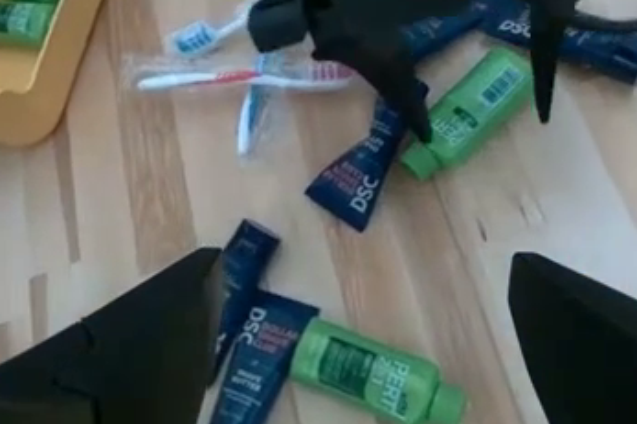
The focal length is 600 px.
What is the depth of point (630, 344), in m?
0.071
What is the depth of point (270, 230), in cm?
39.7
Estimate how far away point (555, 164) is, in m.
0.362
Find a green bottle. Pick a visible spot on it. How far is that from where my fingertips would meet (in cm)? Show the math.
Where the fingertips would meet: at (369, 275), depth ~ 10.9 cm
Green bottle: at (369, 373), depth ~ 32.5 cm
Forward = object depth - fingertip depth = 32.5 - 10.9 = 21.6 cm
Right of the fingertips ~ 2.1 cm
Down from the fingertips ~ 9.1 cm
Straight-line distance = sqrt(forward**2 + right**2 + down**2) = sqrt(21.6**2 + 2.1**2 + 9.1**2) = 23.5 cm
